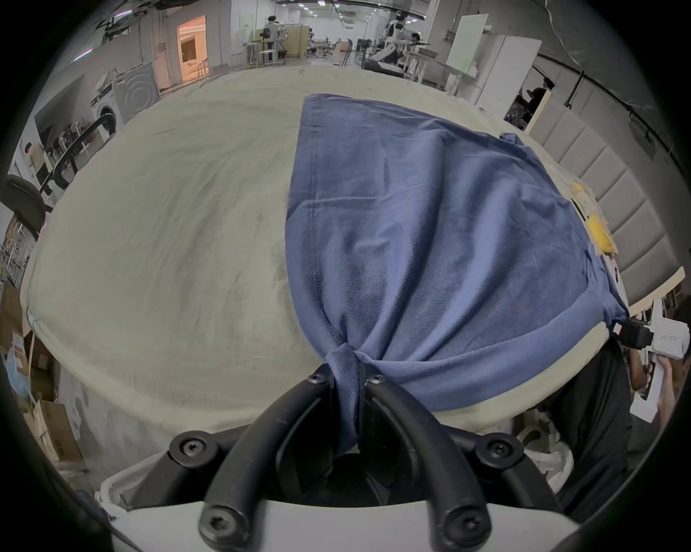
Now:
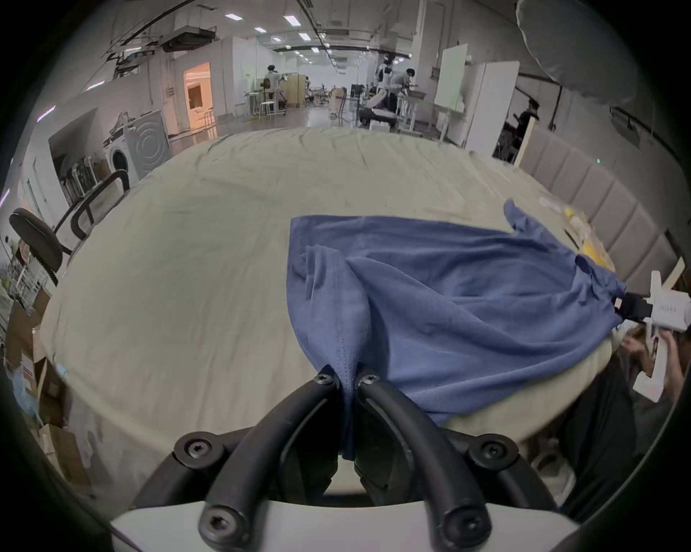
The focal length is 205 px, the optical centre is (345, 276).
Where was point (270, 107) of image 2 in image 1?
[269, 56]
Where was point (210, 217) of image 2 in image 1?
[196, 129]
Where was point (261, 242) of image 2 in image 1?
[249, 140]
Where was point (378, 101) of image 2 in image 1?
[386, 55]
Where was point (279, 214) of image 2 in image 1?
[272, 119]
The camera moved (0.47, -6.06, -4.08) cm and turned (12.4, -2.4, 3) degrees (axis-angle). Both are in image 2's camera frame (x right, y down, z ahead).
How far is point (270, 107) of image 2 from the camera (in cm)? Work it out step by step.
Match in image 1: (269, 56)
Lens distortion: too large to triangulate
Depth by eye ~ 375.7 cm
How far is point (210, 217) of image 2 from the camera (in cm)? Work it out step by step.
Match in image 1: (196, 129)
Lens distortion: too large to triangulate
Depth by eye ~ 29.1 cm
